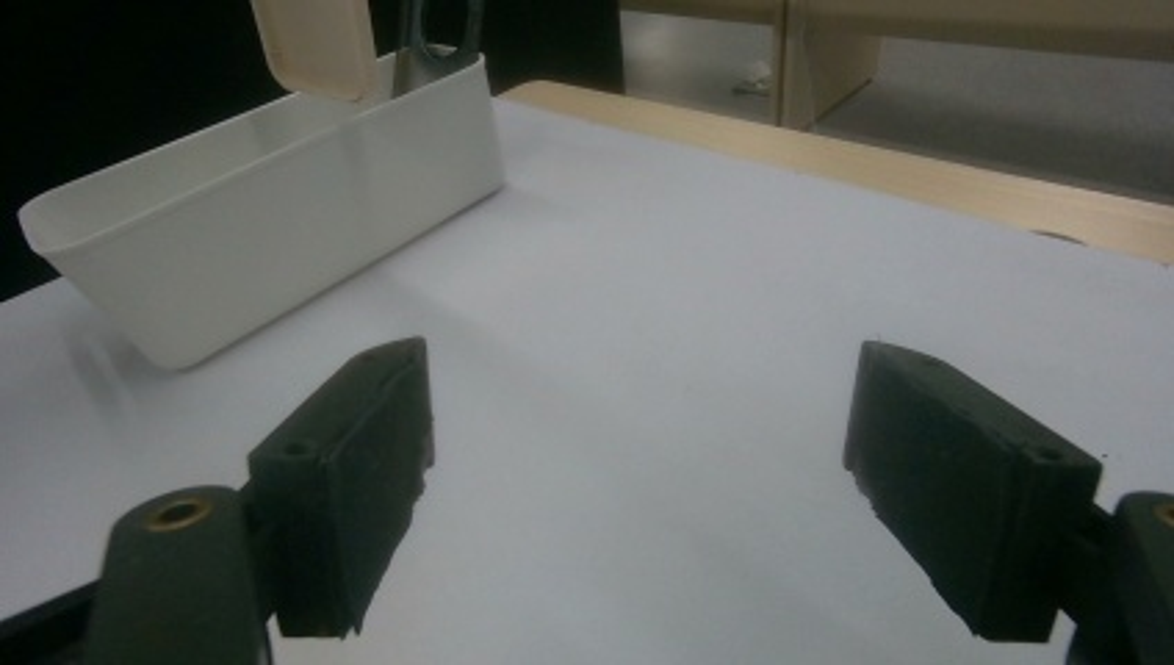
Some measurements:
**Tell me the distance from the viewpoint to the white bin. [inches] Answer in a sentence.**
The white bin sits about 12.8 inches away.

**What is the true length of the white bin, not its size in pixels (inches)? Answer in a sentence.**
It's about 10.1 inches long.

